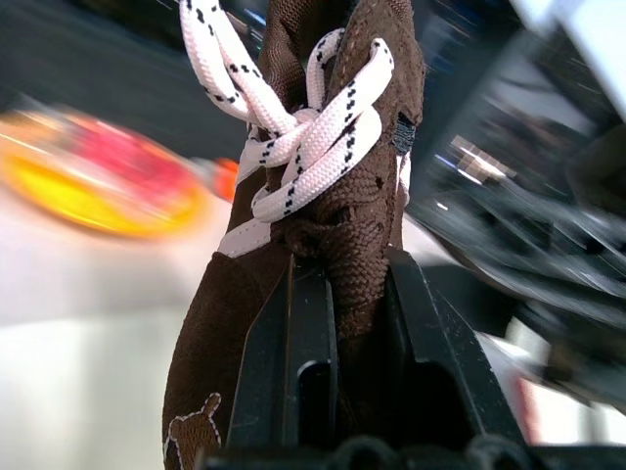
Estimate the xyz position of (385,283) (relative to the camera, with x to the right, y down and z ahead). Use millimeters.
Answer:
(14, 9, 73)

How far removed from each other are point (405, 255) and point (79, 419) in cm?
20.0

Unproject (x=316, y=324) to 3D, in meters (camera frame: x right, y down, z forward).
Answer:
(0.000, 0.014, 0.063)

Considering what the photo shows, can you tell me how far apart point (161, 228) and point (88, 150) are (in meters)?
0.094

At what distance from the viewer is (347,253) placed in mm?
71

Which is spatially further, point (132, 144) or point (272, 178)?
point (132, 144)

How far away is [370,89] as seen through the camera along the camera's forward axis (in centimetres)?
7.5

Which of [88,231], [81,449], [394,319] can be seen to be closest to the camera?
[394,319]

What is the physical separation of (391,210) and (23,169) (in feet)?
1.139

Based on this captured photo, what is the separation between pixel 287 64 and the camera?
3.68 inches

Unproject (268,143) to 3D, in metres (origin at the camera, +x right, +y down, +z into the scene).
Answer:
(-0.010, -0.020, 0.082)

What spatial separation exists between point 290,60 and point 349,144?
0.036 m

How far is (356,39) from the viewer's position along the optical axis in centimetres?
7.8

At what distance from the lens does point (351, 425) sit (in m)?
0.067

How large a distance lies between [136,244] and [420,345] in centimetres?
31.9

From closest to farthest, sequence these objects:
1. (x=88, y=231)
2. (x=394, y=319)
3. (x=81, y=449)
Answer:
(x=394, y=319), (x=81, y=449), (x=88, y=231)

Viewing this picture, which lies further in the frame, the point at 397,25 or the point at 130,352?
the point at 130,352

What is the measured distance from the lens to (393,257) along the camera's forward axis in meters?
0.075

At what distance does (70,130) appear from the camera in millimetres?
349

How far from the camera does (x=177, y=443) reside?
9.1cm

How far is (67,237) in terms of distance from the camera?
29.7cm

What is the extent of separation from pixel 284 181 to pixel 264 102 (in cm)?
1.6

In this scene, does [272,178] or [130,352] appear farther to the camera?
[130,352]
